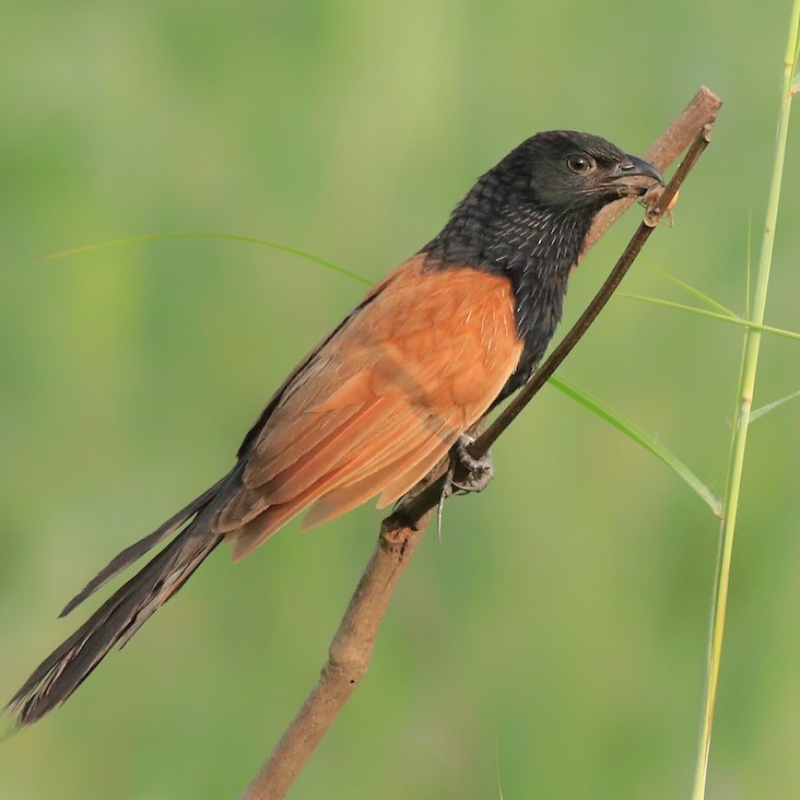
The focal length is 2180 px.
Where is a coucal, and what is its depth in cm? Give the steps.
Position in the image: (379, 384)
Edges: (18, 719), (642, 159)
Size in the image = √((642 − 18)² + (719 − 159)²) = 838 px
True size ≈ 33.3 cm
Distance from the camera = focal length × true size / size in the image = 2180 × 33.3 / 838 = 86.6 cm
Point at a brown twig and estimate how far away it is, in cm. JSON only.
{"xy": [386, 579], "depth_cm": 70.6}
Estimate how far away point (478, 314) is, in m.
0.883
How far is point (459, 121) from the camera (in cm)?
123.6
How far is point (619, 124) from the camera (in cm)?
122.9
